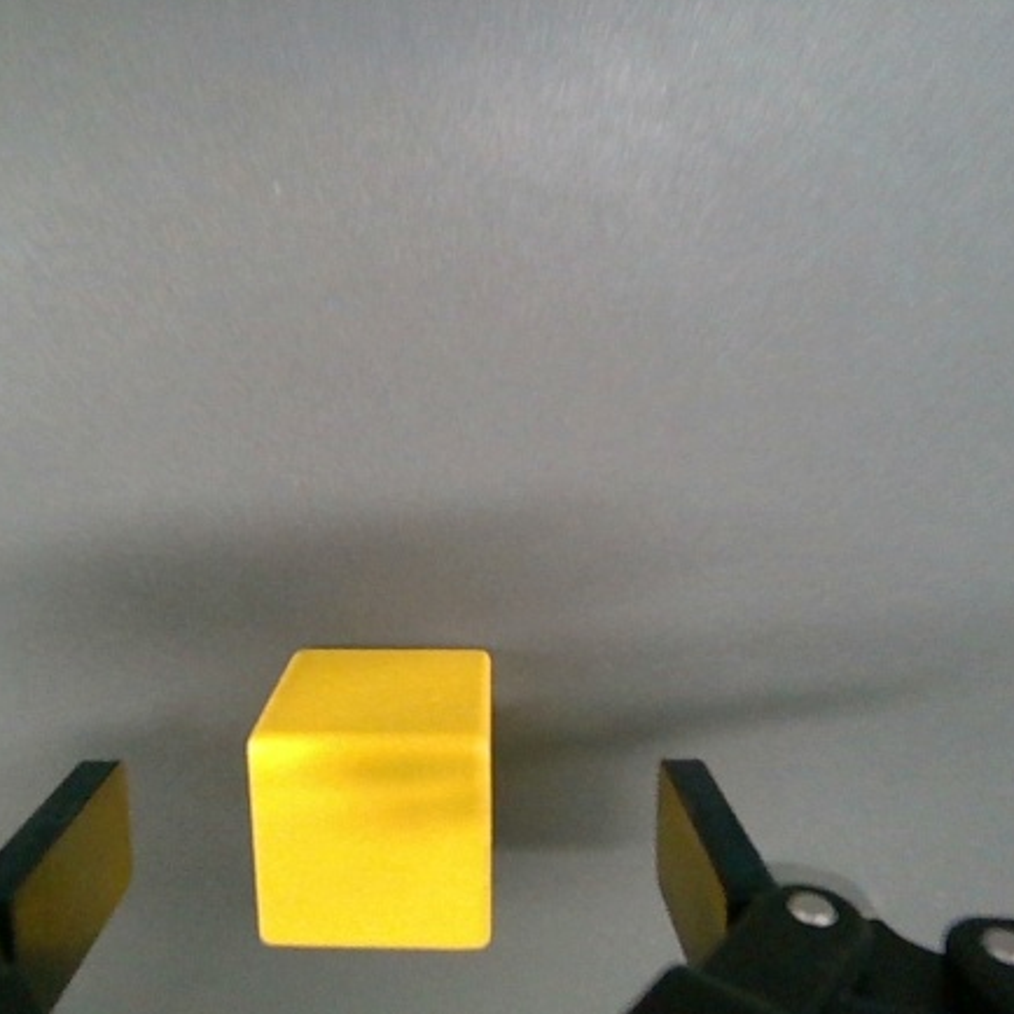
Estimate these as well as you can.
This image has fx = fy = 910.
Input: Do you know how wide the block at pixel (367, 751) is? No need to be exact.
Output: About 5 centimeters.
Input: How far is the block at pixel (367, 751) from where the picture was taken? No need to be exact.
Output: Roughly 17 centimeters.
